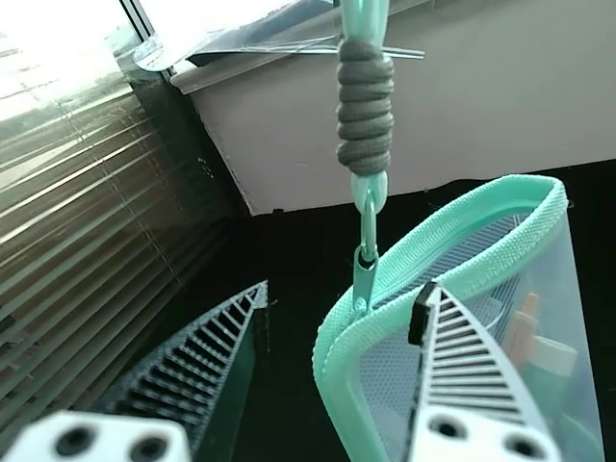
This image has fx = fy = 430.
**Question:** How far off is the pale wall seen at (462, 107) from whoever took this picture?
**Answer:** Approx. 60.4 centimetres

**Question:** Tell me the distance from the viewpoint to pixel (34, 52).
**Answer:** Approx. 57.7 centimetres

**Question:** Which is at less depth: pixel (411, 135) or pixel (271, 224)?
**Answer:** Pixel (411, 135)

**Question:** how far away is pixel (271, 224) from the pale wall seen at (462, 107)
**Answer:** Approx. 37.0 centimetres

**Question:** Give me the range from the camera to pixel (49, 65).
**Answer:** Approx. 59.0 centimetres

